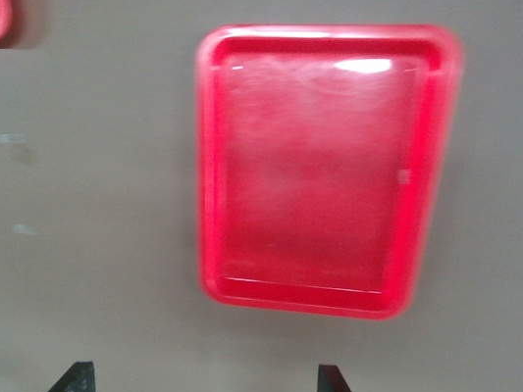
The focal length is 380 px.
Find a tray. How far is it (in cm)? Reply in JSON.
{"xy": [326, 170], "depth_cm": 45.8}
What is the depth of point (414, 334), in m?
0.513
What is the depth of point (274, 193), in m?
0.478
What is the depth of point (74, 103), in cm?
48.2
